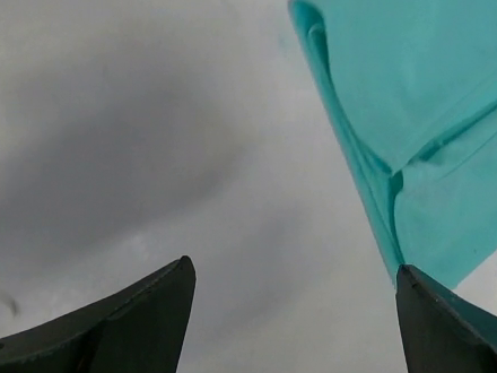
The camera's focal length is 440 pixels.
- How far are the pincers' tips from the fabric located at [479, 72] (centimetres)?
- About 22.3 cm.
